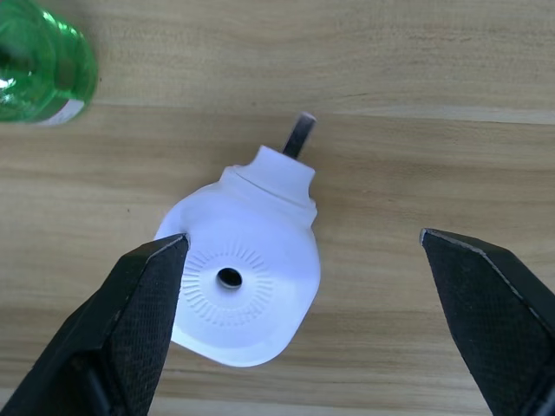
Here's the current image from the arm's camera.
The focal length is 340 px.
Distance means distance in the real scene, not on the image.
Determine the distance from the spot at pixel (129, 217) to the spot at pixel (534, 313). -> 0.139m
depth of the spot at pixel (270, 83) -> 0.130m
I'm wondering how far the spot at pixel (442, 258) is from the spot at pixel (509, 343). -> 0.030m
dist the spot at pixel (279, 122) to the spot at pixel (270, 83)? -> 0.015m
what is distance of the spot at pixel (279, 122) to the camera -> 0.132m
What's the depth to the spot at pixel (94, 95)? -> 0.132m
